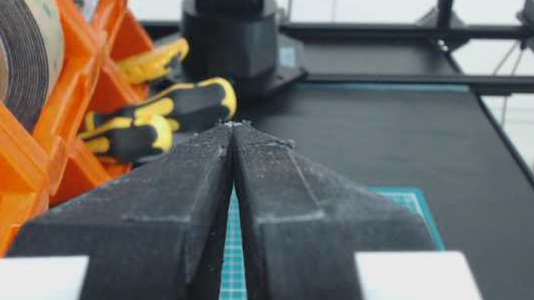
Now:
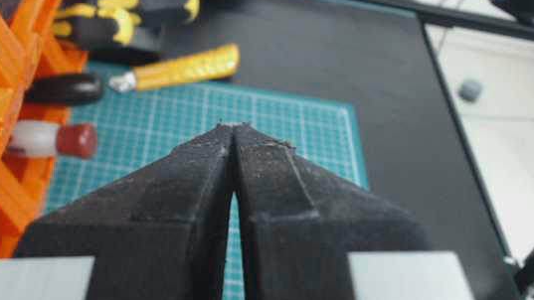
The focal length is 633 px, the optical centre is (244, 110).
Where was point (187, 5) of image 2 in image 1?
[224, 101]
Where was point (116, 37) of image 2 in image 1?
[156, 144]
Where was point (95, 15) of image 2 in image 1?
[132, 125]
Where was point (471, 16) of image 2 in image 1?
[527, 79]
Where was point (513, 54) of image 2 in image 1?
out of view
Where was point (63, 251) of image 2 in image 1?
on the gripper
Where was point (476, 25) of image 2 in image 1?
out of view
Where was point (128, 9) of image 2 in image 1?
[165, 115]
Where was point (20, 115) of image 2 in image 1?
hidden
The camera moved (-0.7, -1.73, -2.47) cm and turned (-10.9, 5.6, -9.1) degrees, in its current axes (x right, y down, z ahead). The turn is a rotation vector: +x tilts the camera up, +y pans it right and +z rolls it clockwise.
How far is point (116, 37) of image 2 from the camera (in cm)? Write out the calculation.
Match in image 1: (156, 144)
Lens distortion: small
Corrected for the turn = (156, 144) rotated by (10.9, -5.6, 9.1) degrees = (96, 3)
Disparity in y = 3 - 37 = -34 px
Pixels from centre = 3 - 110 = -107 px
Depth = (focal length * move down - pixels from centre * move ahead) / disparity = (633 * (-1.73) - (-107) * (-2.47)) / (-34) = (-1095.09 - 264.29) / (-34) = -1359.38 / (-34) = 40.0 cm
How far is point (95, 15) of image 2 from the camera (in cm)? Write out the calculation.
Match in image 1: (132, 125)
Lens distortion: small
Corrected for the turn = (132, 125) rotated by (10.9, -5.6, 9.1) degrees = (73, -21)
Disparity in y = -21 - 15 = -36 px
Pixels from centre = -21 - 110 = -131 px
Depth = (focal length * move down - pixels from centre * move ahead) / disparity = (633 * (-1.73) - (-131) * (-2.47)) / (-36) = (-1095.09 - 323.57) / (-36) = -1418.66 / (-36) = 39.4 cm
